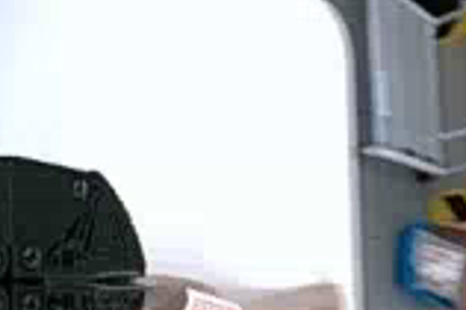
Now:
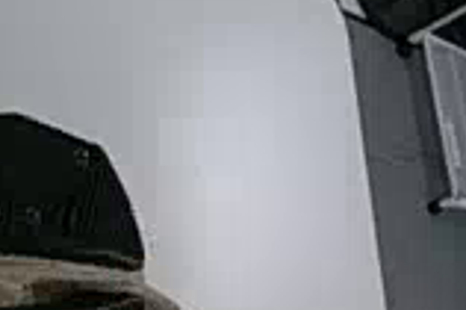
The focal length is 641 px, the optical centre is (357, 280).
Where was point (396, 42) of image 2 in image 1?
out of view
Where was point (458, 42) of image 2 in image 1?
out of view
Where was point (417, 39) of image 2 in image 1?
out of view
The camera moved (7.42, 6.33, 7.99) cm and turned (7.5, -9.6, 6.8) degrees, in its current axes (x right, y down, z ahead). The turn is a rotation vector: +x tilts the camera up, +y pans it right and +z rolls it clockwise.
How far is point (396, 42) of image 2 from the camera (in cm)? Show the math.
In image 1: out of view, so can't triangulate
Depth by eye ≈ 193.8 cm
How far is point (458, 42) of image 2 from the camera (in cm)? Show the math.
In image 1: out of view, so can't triangulate
Depth by eye ≈ 210.0 cm
